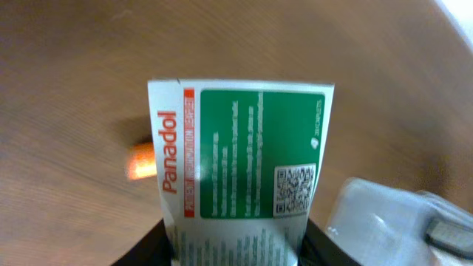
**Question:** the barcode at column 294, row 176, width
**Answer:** 11 mm

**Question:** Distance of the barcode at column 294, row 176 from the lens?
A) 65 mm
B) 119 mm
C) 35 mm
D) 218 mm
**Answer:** A)

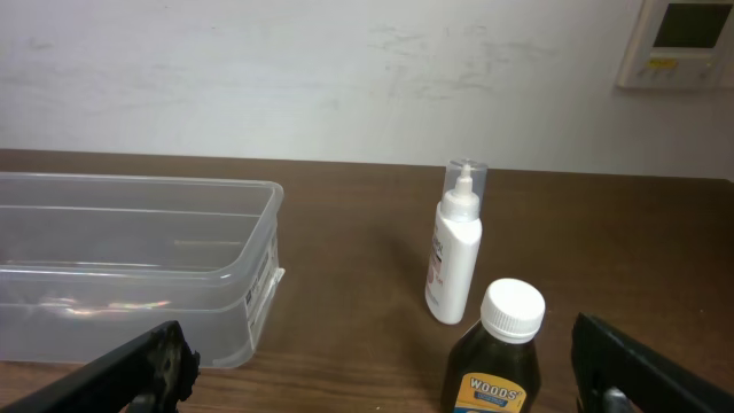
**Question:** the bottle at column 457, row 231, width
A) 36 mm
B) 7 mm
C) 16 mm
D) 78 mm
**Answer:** A)

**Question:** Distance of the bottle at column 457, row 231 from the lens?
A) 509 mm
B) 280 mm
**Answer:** B)

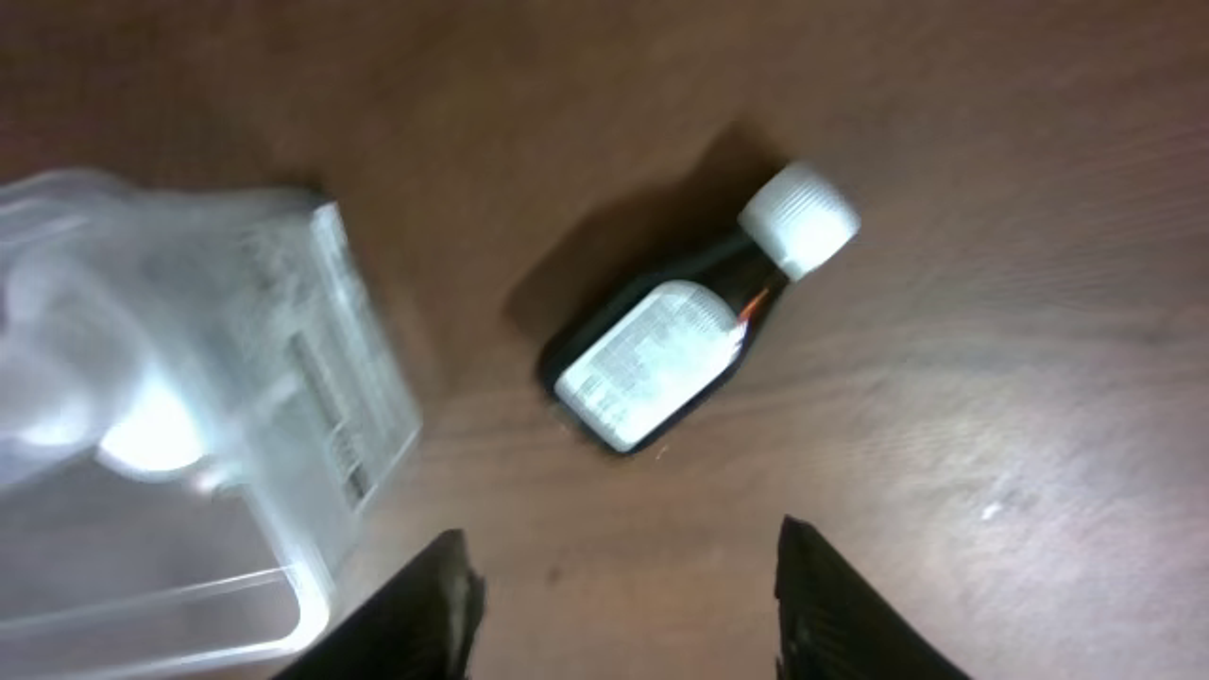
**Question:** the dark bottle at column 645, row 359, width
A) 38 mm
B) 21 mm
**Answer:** A)

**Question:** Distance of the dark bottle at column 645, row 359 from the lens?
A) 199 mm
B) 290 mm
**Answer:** A)

